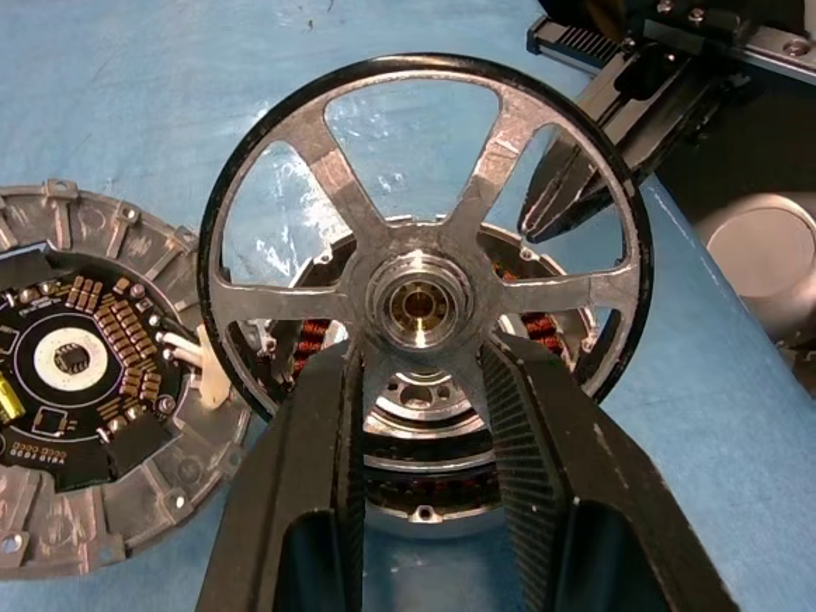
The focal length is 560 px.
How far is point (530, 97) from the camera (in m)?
0.089
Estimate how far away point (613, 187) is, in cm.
9.7
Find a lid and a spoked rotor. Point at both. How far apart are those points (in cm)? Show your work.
Lid: pixel (52, 375), depth ~ 12.6 cm
Spoked rotor: pixel (422, 306), depth ~ 9.7 cm
Difference across the image ~ 8.4 cm
Depth difference = 12.6 - 9.7 = 2.9 cm
Total distance = sqrt(difference across the image**2 + depth difference**2) = sqrt(8.4**2 + 2.9**2) = 8.9 cm
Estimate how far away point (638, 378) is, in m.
0.180
